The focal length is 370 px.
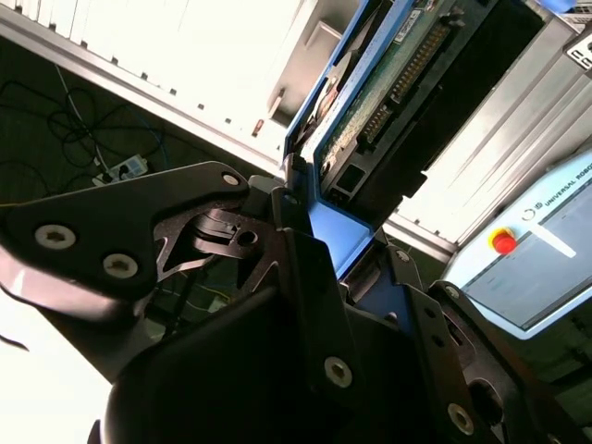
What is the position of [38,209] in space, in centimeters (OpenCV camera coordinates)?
(-4.9, -0.2, 7.0)

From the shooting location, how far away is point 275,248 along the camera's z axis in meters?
0.097

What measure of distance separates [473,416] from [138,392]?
6.5 cm

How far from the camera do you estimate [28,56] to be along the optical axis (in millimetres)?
1256

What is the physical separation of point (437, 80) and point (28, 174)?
176.5cm

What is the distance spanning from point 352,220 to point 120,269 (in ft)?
0.264

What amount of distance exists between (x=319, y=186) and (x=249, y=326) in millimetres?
75

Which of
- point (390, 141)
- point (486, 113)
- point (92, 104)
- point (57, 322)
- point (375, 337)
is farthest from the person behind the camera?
point (92, 104)

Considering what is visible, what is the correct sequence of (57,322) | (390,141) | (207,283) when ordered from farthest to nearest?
(207,283) → (390,141) → (57,322)

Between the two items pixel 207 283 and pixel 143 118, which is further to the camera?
pixel 207 283

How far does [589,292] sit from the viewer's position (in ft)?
1.935

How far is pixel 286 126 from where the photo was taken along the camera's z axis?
0.454m

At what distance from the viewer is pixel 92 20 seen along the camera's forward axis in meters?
0.441

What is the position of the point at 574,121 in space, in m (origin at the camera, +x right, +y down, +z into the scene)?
(0.371, -0.131, 0.479)

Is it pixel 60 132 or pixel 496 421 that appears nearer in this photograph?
pixel 496 421

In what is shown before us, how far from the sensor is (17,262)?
61 millimetres

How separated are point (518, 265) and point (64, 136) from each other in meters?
1.533

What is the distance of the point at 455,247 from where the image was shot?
0.587 meters

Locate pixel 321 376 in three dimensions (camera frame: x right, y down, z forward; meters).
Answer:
(0.005, 0.028, 0.064)

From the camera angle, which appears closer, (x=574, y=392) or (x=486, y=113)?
(x=486, y=113)

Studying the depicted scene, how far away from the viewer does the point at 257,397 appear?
6.2 centimetres

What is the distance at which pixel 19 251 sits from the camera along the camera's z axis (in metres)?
0.061

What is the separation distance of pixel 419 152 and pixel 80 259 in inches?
3.97
